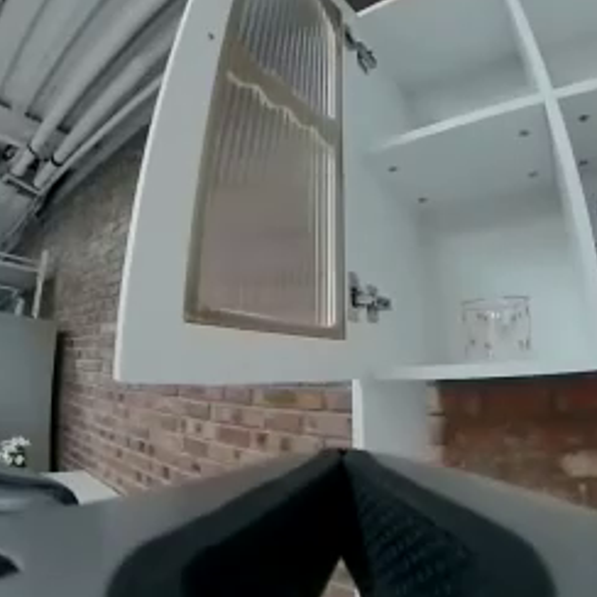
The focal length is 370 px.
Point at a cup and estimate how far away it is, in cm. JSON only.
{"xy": [497, 326], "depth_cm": 60.5}
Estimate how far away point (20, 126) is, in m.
2.068
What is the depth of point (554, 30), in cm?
59.5
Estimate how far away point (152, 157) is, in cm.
26.2
